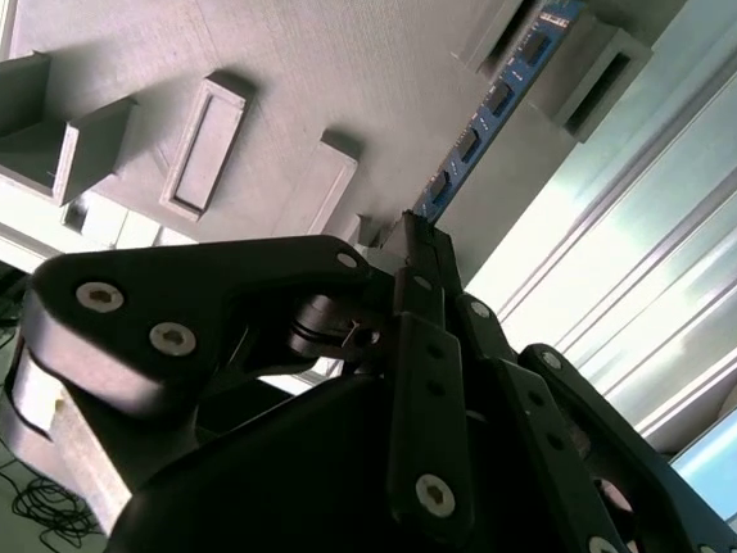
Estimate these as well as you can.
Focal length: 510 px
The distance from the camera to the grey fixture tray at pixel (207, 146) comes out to 20.1 cm.
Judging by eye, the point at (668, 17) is 17.7 cm from the camera.
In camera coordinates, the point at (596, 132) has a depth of 20.3 cm.
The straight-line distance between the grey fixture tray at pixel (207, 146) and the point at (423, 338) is 14.3 cm.
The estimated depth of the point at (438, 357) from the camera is 9.3 cm.
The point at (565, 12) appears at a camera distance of 14.1 cm.
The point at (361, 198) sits 21.8 cm from the camera.
